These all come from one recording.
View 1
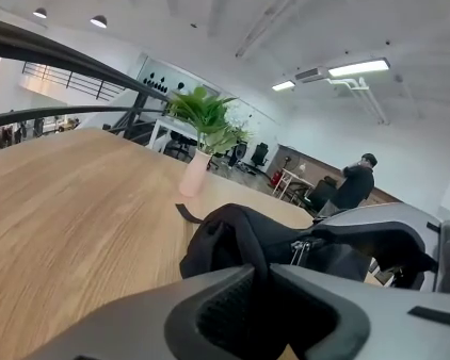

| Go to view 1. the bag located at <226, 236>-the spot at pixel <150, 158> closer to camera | bag located at <226, 236> |
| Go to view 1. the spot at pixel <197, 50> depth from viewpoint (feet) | 15.1 |
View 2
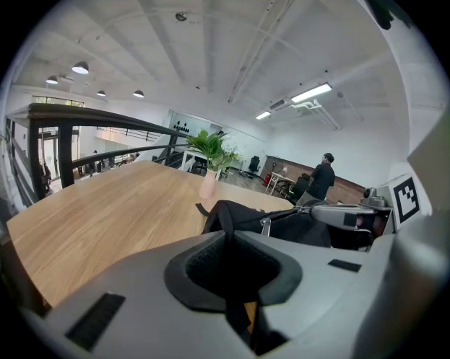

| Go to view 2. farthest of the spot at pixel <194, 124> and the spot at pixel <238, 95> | spot at pixel <194, 124> |
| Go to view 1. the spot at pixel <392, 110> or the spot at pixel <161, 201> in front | spot at pixel <161, 201> |
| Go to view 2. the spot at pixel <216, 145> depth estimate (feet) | 1.2 |
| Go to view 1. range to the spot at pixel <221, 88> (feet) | 16.8 |
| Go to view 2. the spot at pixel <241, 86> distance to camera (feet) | 10.3 |
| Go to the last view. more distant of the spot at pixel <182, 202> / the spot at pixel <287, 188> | spot at pixel <287, 188> |
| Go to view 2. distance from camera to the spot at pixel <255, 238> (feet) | 0.3 |
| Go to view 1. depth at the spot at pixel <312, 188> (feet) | 11.5 |
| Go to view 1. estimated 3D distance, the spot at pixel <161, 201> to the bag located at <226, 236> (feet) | 1.0 |
